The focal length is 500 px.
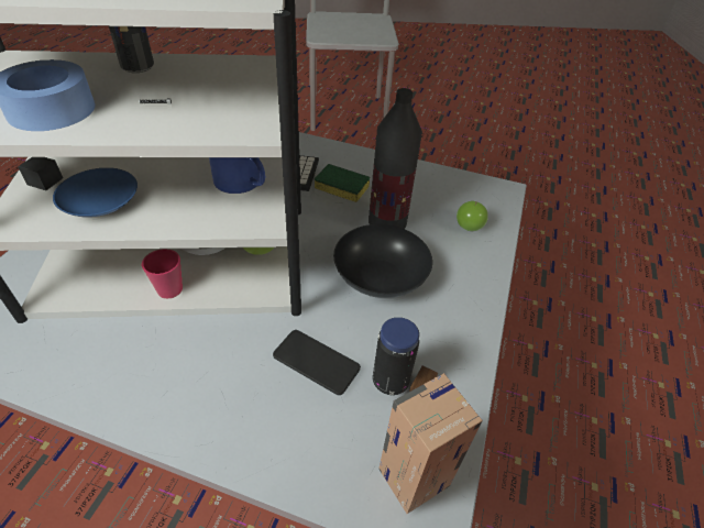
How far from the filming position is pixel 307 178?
119.6cm

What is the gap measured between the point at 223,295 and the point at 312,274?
0.181m

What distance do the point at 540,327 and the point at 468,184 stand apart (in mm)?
785

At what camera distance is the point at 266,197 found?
865 mm

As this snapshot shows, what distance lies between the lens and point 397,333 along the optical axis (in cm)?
73.7

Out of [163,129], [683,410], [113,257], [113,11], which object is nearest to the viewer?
[113,11]

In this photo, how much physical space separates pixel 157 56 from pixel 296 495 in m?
0.743

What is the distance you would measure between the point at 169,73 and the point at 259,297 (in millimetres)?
411

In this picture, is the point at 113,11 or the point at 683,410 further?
the point at 683,410

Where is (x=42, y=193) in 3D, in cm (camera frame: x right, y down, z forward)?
(-52.8, -12.1, 84.4)

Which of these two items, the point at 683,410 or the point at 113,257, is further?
the point at 683,410

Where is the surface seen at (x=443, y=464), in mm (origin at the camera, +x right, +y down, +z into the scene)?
(114, 249, 614)

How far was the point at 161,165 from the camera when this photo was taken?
0.916m

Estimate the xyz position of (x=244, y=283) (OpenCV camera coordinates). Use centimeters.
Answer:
(-20.6, 3.7, 95.0)

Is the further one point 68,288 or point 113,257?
point 113,257

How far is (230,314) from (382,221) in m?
0.378

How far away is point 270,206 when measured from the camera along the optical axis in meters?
0.849

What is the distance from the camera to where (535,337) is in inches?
68.63

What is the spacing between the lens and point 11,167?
227.8cm

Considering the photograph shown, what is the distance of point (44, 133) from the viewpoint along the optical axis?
0.666 meters

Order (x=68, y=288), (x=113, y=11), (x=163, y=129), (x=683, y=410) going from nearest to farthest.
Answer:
1. (x=113, y=11)
2. (x=163, y=129)
3. (x=68, y=288)
4. (x=683, y=410)

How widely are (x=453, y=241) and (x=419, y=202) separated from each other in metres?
0.145

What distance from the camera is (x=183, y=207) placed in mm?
836
